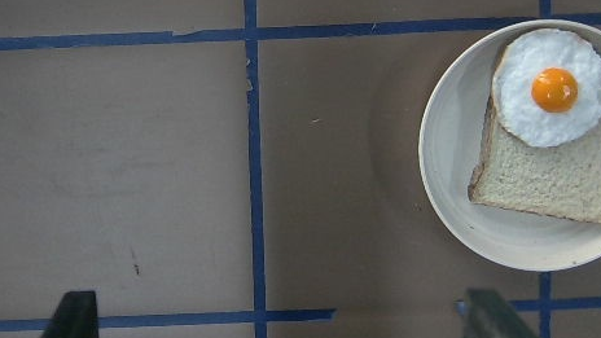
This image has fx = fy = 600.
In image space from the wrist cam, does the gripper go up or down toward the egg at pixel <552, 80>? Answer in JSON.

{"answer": "up"}

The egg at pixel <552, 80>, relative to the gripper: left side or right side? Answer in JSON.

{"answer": "right"}

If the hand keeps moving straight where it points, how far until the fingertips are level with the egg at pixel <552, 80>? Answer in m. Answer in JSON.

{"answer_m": 0.302}

